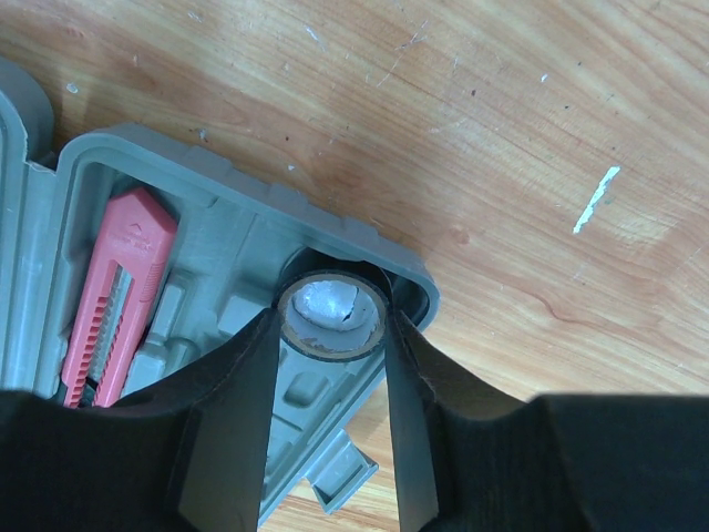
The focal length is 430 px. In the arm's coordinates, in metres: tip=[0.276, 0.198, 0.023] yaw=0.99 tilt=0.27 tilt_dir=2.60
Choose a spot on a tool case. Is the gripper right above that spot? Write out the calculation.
Tool case: at (245, 229)
Spot straight below the gripper: (333, 307)
Offset right in the image ≈ -0.031 m
Offset up in the image ≈ 0.025 m
Image right, in the arm's axes = (cos(yaw), sin(yaw)) = (cos(0.99), sin(0.99)) = (0.549, 0.836)
Image up, in the arm's axes = (-sin(yaw), cos(yaw)) = (-0.836, 0.549)
Move = offset right × image right + offset up × image up = -0.031 × (0.549, 0.836) + 0.025 × (-0.836, 0.549) = (-0.038, -0.012) m
New position = tip + move = (0.276, 0.198) + (-0.038, -0.012) = (0.238, 0.186) m
Distance to move = √((-0.038)² + (-0.012)²) = 0.040 m
Lined up (within 0.02 m)? 0.040 ≥ 0.02, so no
